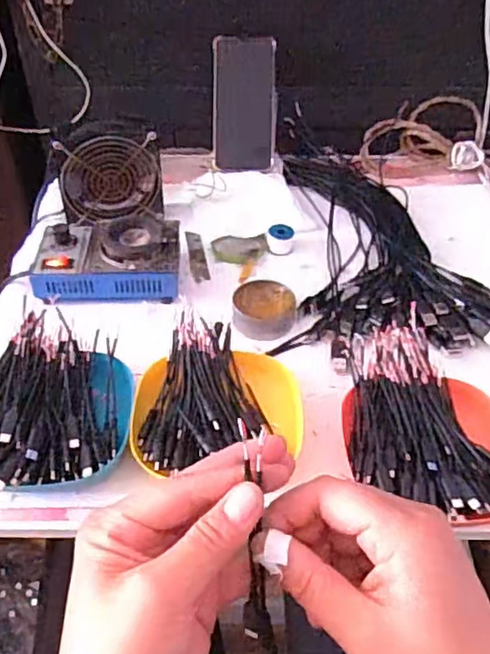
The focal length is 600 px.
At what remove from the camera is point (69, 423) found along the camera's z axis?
488mm

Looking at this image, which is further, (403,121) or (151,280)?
(403,121)

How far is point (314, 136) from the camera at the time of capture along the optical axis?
846 millimetres

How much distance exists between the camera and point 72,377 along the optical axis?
0.522m

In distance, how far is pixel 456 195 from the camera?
2.657 feet

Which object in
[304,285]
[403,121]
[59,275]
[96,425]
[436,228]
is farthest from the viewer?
[403,121]

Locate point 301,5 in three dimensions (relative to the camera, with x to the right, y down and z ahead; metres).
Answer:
(0.072, -0.412, 0.788)

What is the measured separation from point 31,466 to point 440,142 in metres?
0.671

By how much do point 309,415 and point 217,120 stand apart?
42.7 centimetres

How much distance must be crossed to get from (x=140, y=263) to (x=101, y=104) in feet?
1.037

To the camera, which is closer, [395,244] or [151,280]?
[151,280]

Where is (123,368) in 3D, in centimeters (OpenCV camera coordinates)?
(-10.9, 3.7, 53.4)

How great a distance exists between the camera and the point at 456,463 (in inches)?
18.17

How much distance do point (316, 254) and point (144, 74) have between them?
345 mm

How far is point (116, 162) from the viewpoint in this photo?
2.275 ft

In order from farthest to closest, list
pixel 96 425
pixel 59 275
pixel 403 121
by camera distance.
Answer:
pixel 403 121 → pixel 59 275 → pixel 96 425

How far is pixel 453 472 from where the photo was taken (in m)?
0.455

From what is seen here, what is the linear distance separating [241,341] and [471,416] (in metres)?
0.219

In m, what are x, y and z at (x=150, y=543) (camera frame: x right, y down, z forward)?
(-0.041, 0.093, 0.256)

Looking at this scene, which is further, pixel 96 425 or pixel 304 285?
pixel 304 285

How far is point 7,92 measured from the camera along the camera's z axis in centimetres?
80.9

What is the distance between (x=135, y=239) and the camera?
62.2cm

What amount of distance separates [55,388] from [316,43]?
1.901ft
